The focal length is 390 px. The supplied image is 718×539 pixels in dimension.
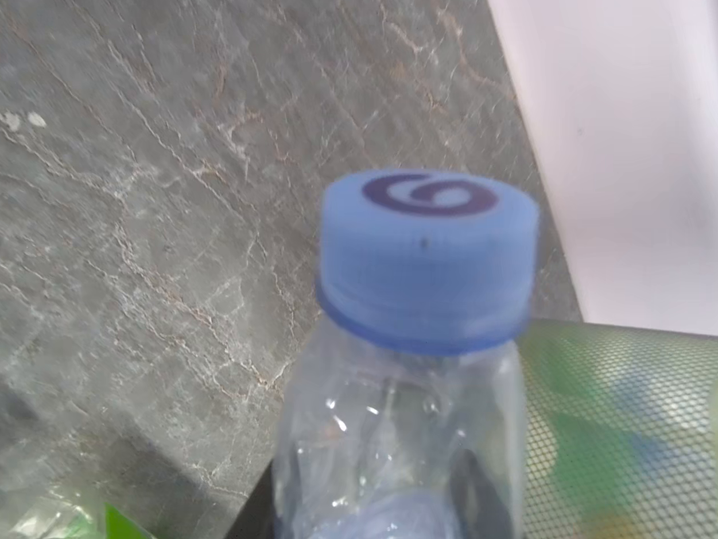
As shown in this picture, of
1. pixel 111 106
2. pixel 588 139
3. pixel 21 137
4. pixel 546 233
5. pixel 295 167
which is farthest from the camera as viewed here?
pixel 546 233

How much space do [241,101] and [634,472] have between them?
287 mm

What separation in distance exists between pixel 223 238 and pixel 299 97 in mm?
112

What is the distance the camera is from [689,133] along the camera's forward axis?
1.186ft

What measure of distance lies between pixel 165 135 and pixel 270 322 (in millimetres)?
129

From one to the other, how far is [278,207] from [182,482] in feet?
0.570

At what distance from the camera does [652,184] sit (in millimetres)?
405

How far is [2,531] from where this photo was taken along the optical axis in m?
0.199

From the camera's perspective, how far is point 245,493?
26.8 centimetres

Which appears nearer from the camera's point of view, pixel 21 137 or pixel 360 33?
pixel 21 137

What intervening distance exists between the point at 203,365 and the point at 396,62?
27.2cm

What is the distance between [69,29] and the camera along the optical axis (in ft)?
0.670

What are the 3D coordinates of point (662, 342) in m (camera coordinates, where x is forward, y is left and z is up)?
(0.215, -0.169, -0.038)

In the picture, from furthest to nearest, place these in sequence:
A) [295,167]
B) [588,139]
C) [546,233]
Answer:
[546,233]
[588,139]
[295,167]

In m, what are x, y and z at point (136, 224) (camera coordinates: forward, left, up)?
(0.225, 0.128, 0.025)

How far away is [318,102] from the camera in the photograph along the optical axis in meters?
0.289

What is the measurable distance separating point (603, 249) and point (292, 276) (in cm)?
40.4

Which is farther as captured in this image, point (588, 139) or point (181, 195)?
point (588, 139)

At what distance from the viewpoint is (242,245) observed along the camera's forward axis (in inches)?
10.26

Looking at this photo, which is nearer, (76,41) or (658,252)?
(76,41)

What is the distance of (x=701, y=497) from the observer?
0.477 feet

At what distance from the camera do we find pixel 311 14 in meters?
0.283

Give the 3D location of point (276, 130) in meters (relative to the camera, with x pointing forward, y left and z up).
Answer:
(0.272, 0.058, 0.092)
